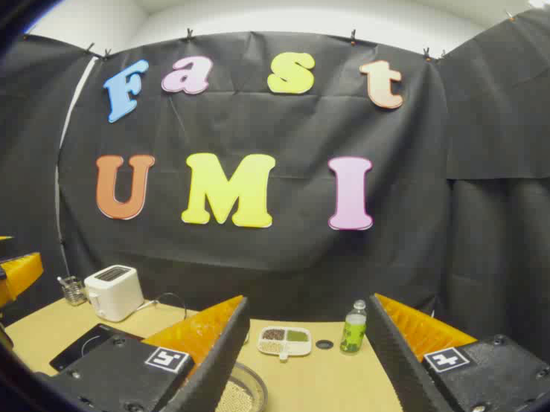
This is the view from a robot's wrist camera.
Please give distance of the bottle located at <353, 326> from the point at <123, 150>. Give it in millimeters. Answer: They're about 1042 mm apart.
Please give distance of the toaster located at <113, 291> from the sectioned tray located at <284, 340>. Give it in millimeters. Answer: They're about 570 mm apart.
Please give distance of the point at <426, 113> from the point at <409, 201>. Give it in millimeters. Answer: They're about 449 mm apart.
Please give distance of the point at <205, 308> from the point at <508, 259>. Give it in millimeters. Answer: They're about 1144 mm apart.
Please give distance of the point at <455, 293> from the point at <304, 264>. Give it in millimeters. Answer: They're about 641 mm apart.
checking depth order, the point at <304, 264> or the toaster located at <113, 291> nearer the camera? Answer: That's the toaster located at <113, 291>.
